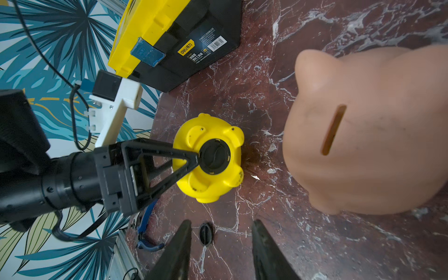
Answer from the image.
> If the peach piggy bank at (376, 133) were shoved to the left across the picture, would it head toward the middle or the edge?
The middle.
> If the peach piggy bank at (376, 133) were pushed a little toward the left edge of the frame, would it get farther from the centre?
No.
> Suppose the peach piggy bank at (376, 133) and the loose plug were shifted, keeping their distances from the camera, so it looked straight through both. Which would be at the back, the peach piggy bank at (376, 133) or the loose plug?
The loose plug.
